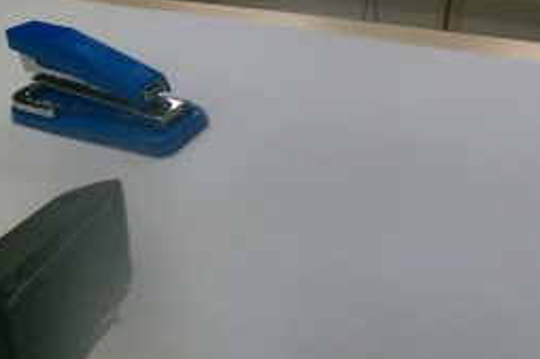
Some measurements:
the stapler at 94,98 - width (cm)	6
